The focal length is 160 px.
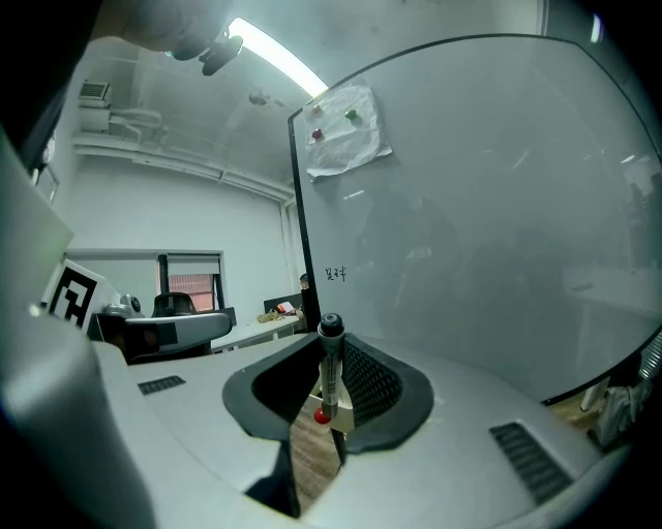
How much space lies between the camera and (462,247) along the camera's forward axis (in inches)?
7.86

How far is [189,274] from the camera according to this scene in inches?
64.84

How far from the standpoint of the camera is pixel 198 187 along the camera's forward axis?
171.3 cm

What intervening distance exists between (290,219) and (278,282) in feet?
4.089

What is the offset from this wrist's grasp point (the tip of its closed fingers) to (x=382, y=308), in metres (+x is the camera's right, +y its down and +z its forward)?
(0.099, 0.034, 0.165)

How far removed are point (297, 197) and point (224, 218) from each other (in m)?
2.269

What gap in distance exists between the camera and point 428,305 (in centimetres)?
22.9

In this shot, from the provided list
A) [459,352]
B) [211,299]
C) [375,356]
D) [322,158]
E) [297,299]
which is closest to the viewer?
[375,356]

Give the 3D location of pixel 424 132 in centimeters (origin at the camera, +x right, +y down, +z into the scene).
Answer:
(17.1, -23.7, 21.4)

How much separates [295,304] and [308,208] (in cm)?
235.7

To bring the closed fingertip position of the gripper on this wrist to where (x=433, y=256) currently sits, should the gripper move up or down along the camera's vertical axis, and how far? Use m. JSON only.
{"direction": "up", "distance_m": 0.060}

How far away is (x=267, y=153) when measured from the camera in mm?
2341

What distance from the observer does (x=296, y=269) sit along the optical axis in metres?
2.834

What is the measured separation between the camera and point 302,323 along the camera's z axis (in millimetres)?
1961

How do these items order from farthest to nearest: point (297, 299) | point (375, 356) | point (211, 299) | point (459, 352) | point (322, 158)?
1. point (297, 299)
2. point (211, 299)
3. point (322, 158)
4. point (459, 352)
5. point (375, 356)

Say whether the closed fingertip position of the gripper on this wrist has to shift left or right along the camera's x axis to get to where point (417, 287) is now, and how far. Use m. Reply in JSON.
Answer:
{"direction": "right", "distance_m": 0.149}

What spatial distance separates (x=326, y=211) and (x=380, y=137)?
191mm

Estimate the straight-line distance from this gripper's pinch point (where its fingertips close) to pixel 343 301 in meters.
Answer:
0.212

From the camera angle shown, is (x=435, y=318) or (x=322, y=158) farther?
(x=322, y=158)

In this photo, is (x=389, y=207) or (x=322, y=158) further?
(x=322, y=158)

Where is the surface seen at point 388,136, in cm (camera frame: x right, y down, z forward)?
(11.2, -24.5, 25.1)

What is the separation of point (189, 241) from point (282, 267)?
149.7 cm

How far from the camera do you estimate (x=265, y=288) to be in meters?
2.330

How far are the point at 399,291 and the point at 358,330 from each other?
11.5 cm

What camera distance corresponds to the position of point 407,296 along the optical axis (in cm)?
24.8

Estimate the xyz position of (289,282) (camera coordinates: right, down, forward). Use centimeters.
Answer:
(-76.2, 38.9, 271.4)

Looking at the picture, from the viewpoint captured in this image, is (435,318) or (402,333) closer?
(435,318)
